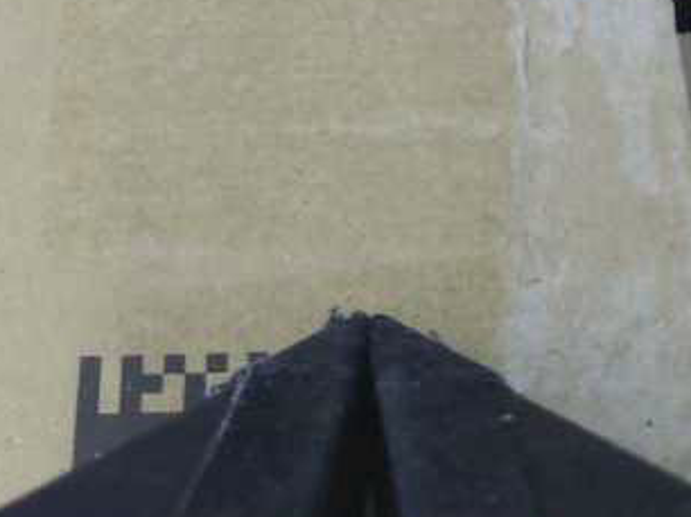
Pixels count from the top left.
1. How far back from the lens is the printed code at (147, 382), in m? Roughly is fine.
Roughly 0.16 metres from the viewpoint.
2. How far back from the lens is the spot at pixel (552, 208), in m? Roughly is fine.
Roughly 0.17 metres from the viewpoint.
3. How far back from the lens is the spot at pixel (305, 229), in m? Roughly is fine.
Roughly 0.17 metres from the viewpoint.
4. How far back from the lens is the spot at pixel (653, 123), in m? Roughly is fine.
Roughly 0.17 metres from the viewpoint.
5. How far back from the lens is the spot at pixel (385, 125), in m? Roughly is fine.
Roughly 0.18 metres from the viewpoint.
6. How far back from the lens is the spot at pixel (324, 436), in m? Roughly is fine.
Roughly 0.12 metres from the viewpoint.
